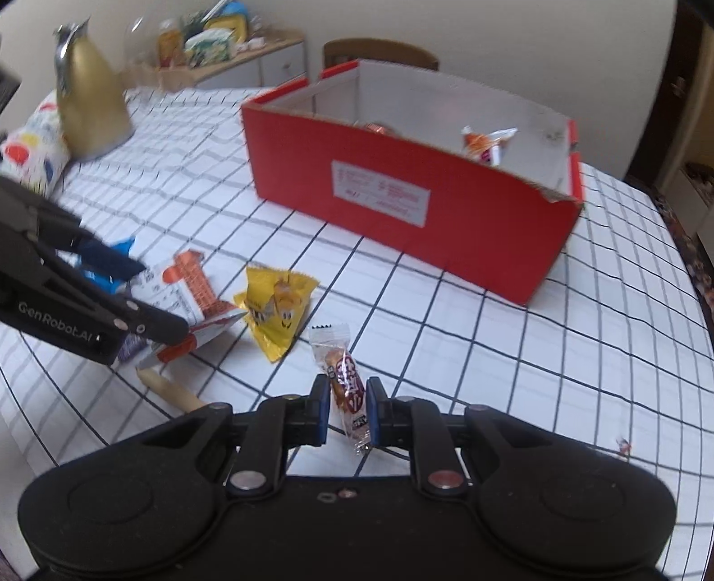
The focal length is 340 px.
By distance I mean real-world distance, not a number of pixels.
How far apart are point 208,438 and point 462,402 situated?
169 mm

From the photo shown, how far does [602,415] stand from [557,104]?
3.640ft

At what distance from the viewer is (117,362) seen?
20.5cm

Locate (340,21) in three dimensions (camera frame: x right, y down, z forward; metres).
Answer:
(-0.050, -0.954, 0.904)

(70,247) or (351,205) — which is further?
(351,205)

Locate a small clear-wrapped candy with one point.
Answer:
[344,385]

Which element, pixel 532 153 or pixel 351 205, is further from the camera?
pixel 532 153

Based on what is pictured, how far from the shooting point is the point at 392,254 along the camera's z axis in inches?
10.93

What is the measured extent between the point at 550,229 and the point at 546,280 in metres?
0.099

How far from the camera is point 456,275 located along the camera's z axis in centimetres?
26.4

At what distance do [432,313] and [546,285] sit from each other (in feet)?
0.377

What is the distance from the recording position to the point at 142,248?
0.284 meters

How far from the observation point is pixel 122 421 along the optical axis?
0.176 metres

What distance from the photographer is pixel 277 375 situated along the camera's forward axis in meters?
0.208

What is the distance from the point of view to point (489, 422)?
7.9 cm

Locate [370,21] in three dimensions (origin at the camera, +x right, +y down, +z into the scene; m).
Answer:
(0.052, -0.925, 0.880)

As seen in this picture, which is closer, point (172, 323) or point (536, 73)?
point (172, 323)

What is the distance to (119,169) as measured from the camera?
1.313 feet
